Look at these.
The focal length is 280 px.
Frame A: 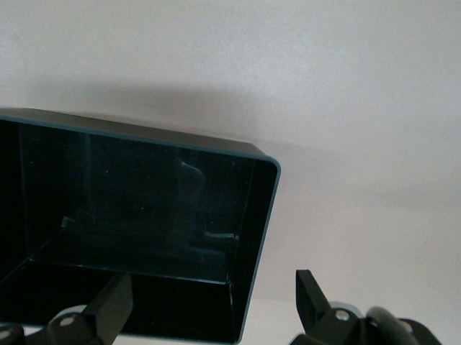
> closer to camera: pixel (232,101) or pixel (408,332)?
Pixel (408,332).
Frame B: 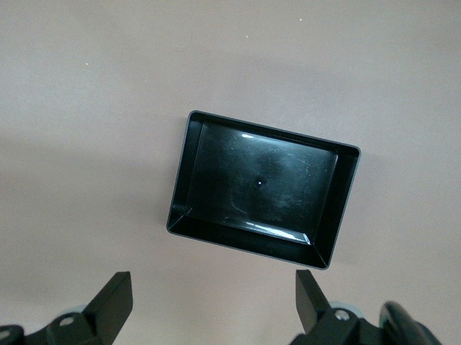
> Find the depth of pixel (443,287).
Estimated at 0.611 m.
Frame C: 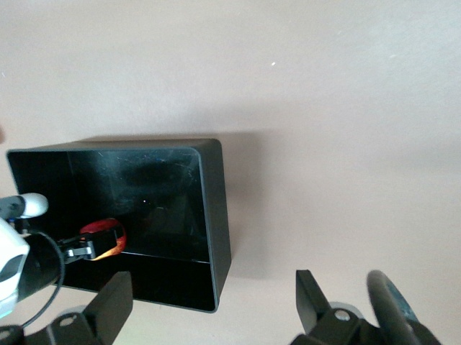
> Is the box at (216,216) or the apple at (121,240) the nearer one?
The box, by the look of it.
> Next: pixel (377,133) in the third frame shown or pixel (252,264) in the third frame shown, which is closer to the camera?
The nearer one is pixel (377,133) in the third frame shown.
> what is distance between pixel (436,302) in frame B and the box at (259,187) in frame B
Around 0.471 m.
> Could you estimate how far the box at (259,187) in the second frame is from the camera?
Roughly 0.622 m from the viewpoint.
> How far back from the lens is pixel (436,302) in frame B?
It's roughly 0.616 m from the lens.
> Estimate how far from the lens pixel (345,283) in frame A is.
0.442 m.
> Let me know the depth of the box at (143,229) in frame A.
About 0.400 m from the camera.
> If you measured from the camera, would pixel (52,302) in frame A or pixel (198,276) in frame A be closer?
Pixel (52,302) in frame A is in front.
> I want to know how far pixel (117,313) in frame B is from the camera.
Roughly 0.130 m.
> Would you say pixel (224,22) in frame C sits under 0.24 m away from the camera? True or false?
False.
